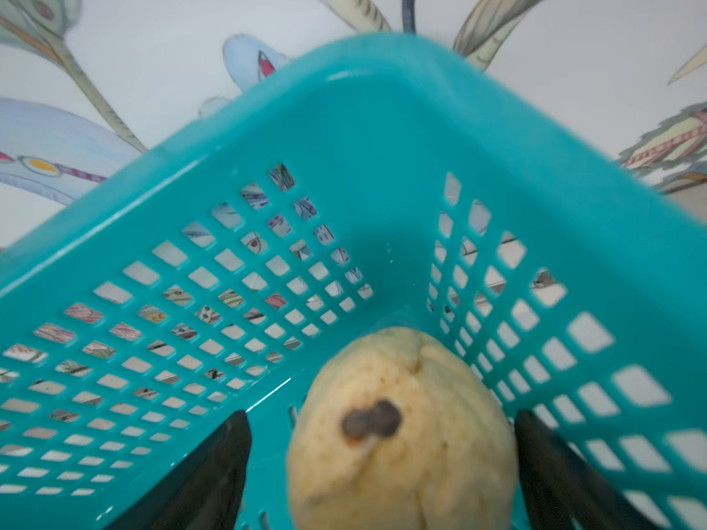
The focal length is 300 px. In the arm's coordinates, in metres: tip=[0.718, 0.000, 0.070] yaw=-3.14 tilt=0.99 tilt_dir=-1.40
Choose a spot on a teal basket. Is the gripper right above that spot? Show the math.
Teal basket: pixel (377, 197)
Spot straight below the gripper: (383, 431)
Error right in the image ~ 0.003 m
Error up in the image ~ 0.071 m
Image right, in the arm's axes = (cos(yaw), sin(yaw)) = (cos(-3.14), sin(-3.14)) = (-1.000, -0.002)
Image up, in the arm's axes = (-sin(yaw), cos(yaw)) = (0.002, -1.000)
Move = error right * image right + error up * image up = 0.003 * (-1.000, -0.002) + 0.071 * (0.002, -1.000) = (-0.003, -0.071) m
Goal = tip + move = (0.718, 0.000) + (-0.003, -0.071) = (0.715, -0.071) m
Distance to move = sqrt((-0.003)**2 + (-0.071)**2) = 0.071 m
Lined up (within 0.02 m)? 0.071 >= 0.02, so no
